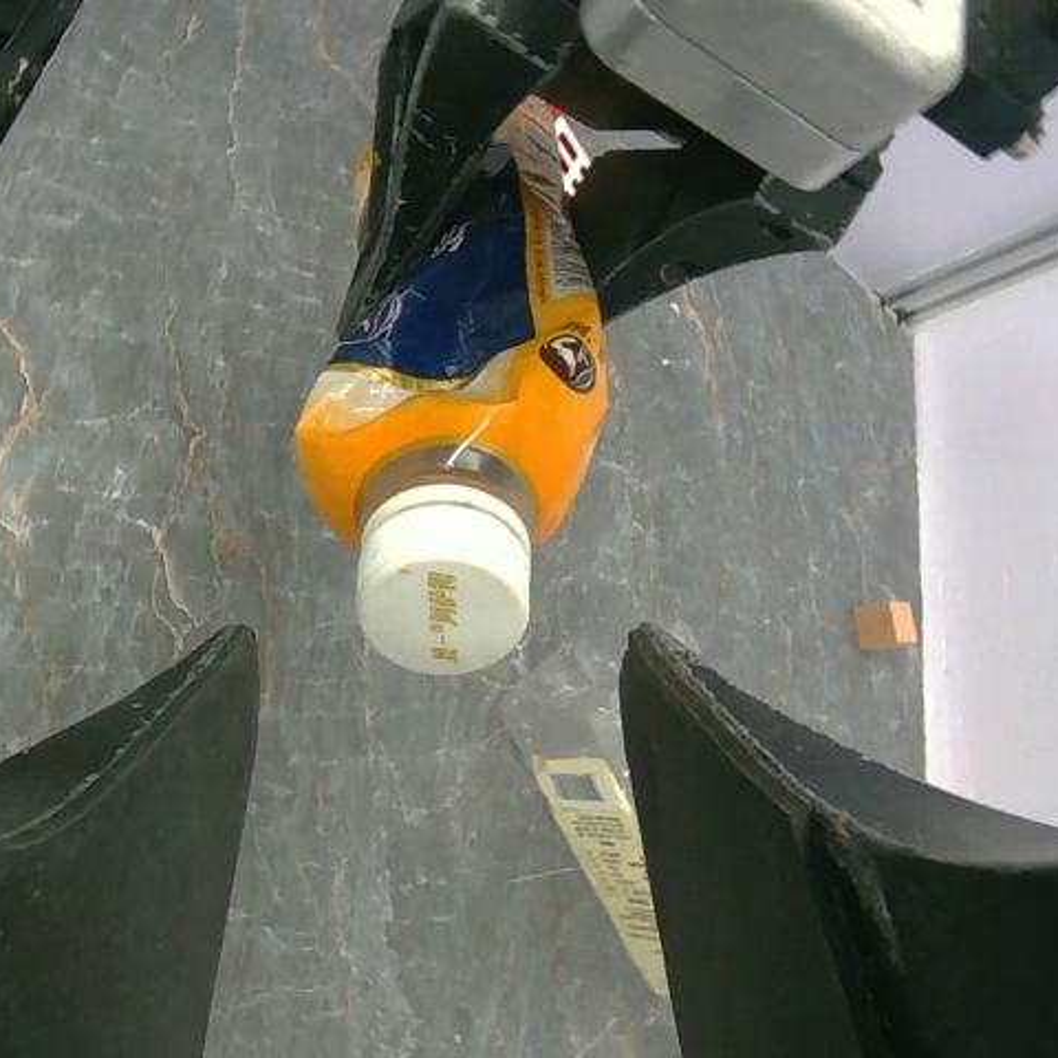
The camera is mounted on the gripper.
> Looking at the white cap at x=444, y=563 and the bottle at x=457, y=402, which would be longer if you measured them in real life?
The bottle
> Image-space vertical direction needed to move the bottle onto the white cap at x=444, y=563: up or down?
Down
